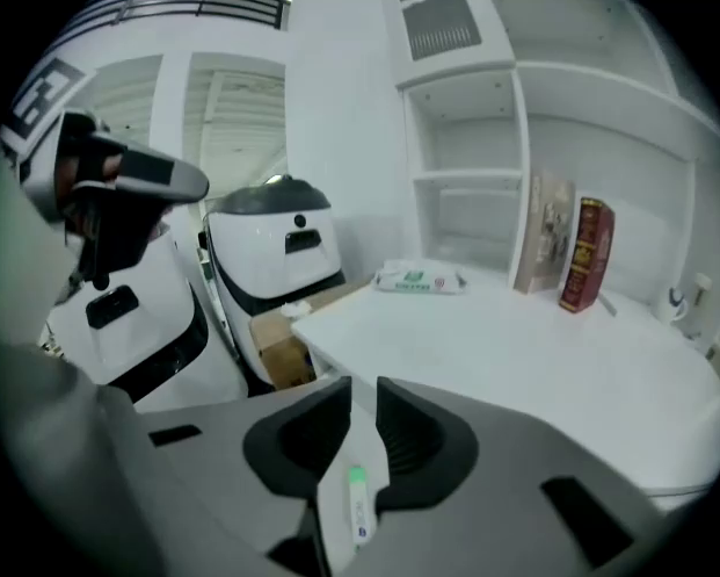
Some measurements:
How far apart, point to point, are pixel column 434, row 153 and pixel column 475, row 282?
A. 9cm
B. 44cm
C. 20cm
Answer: B
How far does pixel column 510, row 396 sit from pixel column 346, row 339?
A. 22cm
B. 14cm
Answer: A
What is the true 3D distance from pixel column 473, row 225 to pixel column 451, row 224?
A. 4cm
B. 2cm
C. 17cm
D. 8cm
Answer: D
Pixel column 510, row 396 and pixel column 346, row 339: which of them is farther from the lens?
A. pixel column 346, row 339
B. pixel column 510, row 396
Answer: A
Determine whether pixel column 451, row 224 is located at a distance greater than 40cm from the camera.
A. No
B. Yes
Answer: B
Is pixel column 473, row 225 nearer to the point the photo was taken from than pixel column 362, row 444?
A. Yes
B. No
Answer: B
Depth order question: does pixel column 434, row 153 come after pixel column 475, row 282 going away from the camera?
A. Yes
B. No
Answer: A
